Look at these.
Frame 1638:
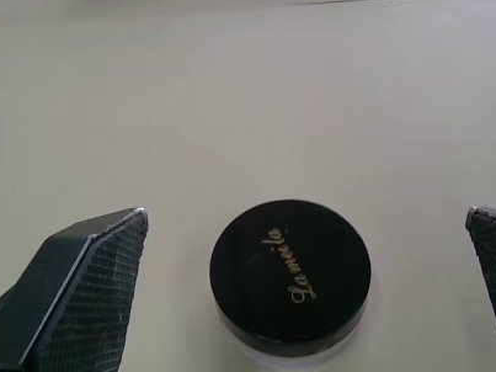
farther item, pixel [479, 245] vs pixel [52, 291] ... Pixel [479, 245].
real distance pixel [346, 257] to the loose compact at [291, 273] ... 1.8 cm.
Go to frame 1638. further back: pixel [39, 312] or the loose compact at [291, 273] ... The loose compact at [291, 273].
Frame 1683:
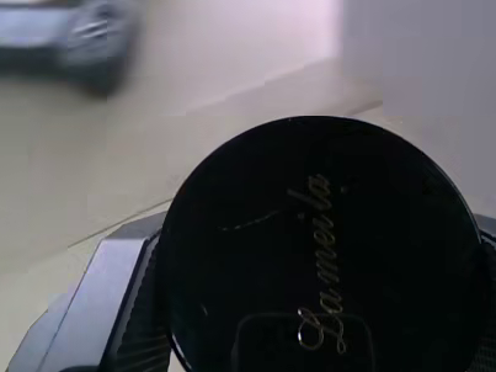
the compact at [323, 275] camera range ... 7.5 cm.
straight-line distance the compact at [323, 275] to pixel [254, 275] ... 1.1 cm.
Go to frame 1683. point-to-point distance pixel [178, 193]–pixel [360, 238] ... 2.9 cm.
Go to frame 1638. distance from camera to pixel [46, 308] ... 6.4 cm.
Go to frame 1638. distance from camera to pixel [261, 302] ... 15.1 cm.
